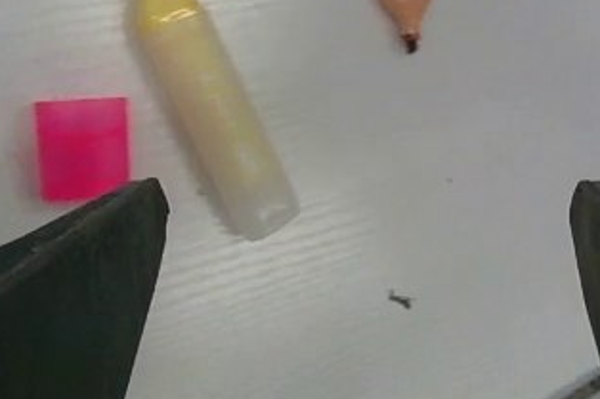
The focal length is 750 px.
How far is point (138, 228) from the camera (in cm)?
13.7
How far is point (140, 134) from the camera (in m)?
0.240
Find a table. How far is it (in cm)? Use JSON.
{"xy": [545, 83], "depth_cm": 33.9}
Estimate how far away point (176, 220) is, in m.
0.246
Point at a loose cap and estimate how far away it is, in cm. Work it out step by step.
Location: (85, 147)
Edge pixels: (34, 152), (131, 148)
Size in the image = sqrt((131 - 34)**2 + (152 - 148)**2) = 97 px
Real size ~ 2.7 cm
Depth = focal length * real size / size in the image = 750 * 2.7 / 97 = 20.9 cm
